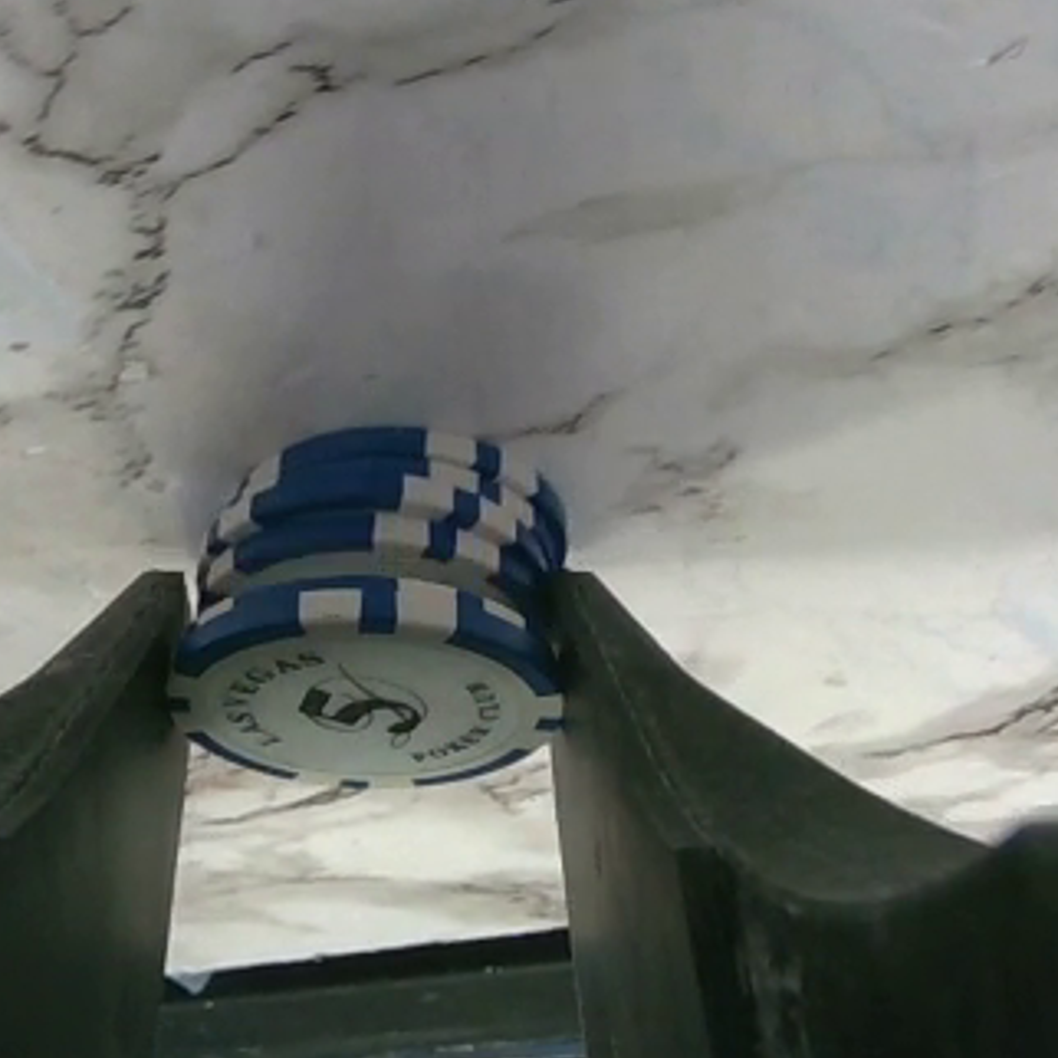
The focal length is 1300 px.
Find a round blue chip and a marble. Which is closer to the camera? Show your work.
Round blue chip: at (366, 675), depth ~ 12.5 cm
Marble: at (855, 96), depth ~ 10.4 cm
Compare the depths: 10.4 < 12.5
Closer: marble
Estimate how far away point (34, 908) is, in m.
0.084
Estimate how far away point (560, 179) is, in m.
0.112
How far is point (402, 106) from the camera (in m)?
0.106
